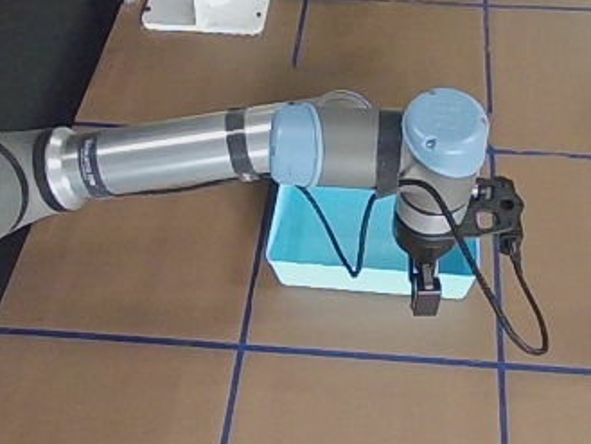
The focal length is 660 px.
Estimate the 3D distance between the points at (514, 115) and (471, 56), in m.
0.174
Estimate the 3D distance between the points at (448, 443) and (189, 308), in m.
0.447
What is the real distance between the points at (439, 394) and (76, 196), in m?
0.582
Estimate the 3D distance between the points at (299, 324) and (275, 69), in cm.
55.0
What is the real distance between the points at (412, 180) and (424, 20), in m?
0.918
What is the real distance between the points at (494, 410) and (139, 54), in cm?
97.3
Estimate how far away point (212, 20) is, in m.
1.413
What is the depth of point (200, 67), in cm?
135.7
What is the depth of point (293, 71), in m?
1.354
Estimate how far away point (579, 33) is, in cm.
141.9
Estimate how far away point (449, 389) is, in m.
0.984
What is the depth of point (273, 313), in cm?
105.7
